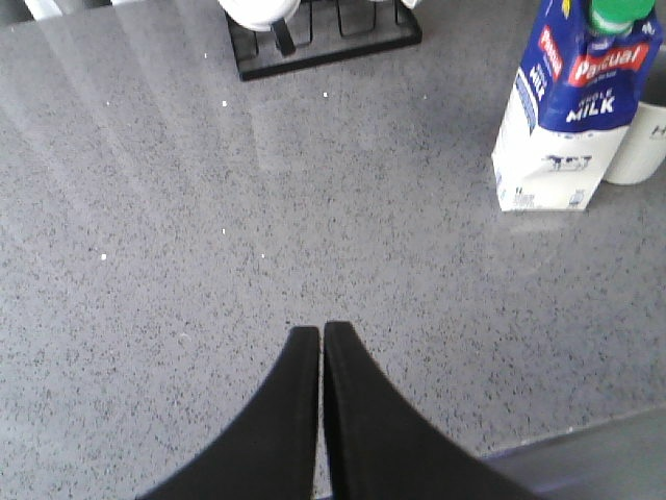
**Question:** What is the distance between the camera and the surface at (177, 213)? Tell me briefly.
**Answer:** The surface at (177, 213) sits about 506 millimetres away.

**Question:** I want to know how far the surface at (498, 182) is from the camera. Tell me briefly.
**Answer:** Around 485 millimetres.

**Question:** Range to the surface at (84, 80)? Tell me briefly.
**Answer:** Maybe 629 millimetres.

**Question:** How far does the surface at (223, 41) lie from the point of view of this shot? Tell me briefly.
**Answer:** Maybe 656 millimetres.

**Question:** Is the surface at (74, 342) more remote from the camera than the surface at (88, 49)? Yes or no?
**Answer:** No.

